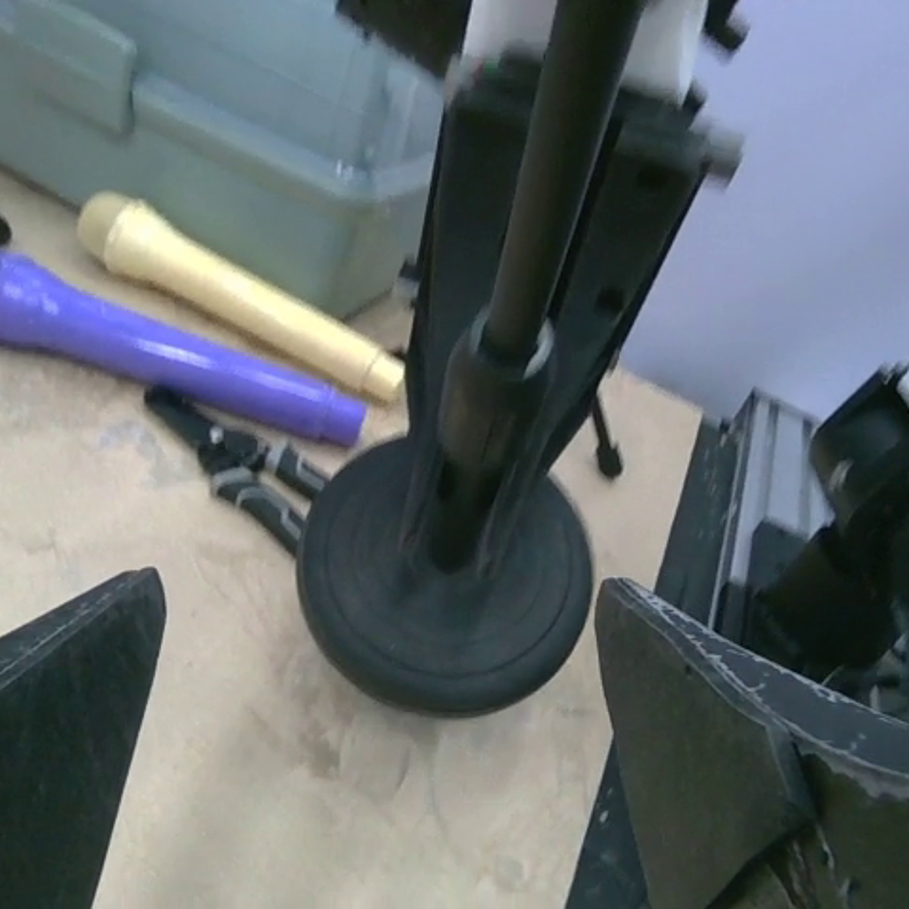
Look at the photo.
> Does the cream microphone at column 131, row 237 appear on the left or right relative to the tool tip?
Left.
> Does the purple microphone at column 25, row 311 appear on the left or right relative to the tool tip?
Left.
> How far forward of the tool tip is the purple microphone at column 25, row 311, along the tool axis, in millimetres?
261 mm or so.
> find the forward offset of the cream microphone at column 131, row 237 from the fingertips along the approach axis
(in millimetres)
364 mm in the pointing direction.
